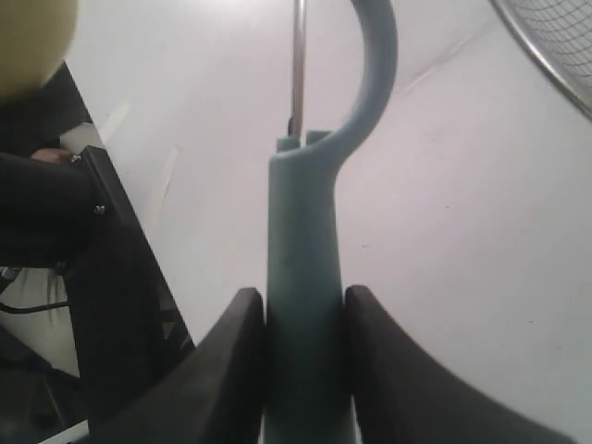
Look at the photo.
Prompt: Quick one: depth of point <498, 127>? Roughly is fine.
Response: 23cm or so.

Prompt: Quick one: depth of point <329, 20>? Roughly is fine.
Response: 31cm or so.

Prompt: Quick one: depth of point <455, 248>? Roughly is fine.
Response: 23cm or so.

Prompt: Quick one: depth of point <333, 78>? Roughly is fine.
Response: 30cm or so.

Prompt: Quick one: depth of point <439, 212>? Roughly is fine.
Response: 24cm or so.

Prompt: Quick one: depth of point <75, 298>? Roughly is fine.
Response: 40cm or so.

